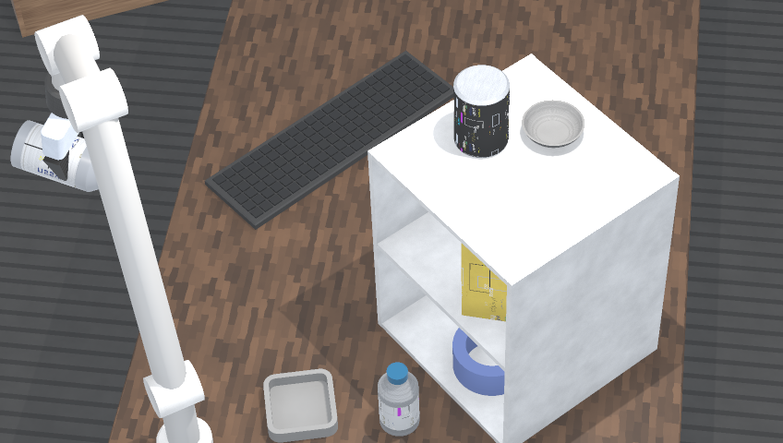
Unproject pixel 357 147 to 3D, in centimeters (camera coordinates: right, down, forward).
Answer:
(-5.5, -12.1, 303.7)

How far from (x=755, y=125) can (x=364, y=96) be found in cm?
113.1

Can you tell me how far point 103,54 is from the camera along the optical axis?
13.451ft

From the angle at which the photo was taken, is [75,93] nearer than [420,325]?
Yes

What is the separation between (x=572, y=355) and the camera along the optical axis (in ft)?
8.56

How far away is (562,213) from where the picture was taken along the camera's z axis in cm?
244.8

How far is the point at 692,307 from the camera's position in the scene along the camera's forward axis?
3.60 meters

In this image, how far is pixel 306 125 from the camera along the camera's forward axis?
3.07 meters

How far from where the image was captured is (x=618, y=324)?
8.665 ft

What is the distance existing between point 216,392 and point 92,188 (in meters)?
0.37

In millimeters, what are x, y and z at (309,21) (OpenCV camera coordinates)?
(-142, -348, 3255)

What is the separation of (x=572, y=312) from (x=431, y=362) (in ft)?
1.02

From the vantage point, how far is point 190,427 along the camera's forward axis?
261.4cm

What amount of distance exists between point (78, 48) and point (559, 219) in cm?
65.5

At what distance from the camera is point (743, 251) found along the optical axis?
3.69 meters

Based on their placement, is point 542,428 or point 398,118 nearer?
point 542,428

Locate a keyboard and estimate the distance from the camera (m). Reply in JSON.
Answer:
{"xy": [330, 139], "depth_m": 3.049}

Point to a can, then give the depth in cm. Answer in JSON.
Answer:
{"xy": [481, 111], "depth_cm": 244.1}

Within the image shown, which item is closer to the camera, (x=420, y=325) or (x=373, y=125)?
(x=420, y=325)
